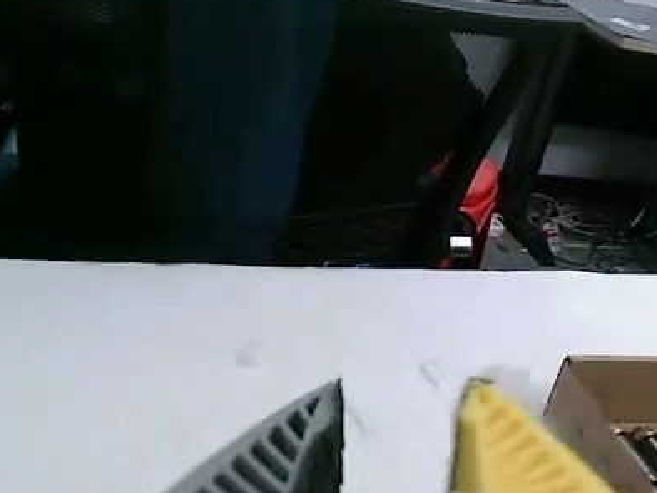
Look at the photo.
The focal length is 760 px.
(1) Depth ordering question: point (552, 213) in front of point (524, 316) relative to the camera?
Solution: no
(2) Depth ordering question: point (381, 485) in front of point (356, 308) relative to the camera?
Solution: yes
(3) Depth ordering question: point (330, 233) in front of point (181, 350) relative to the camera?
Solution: no
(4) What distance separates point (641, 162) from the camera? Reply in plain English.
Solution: The distance between the lens and point (641, 162) is 206.1 cm.
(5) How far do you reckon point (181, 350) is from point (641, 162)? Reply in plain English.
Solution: The distance of point (181, 350) from point (641, 162) is about 192.4 cm.
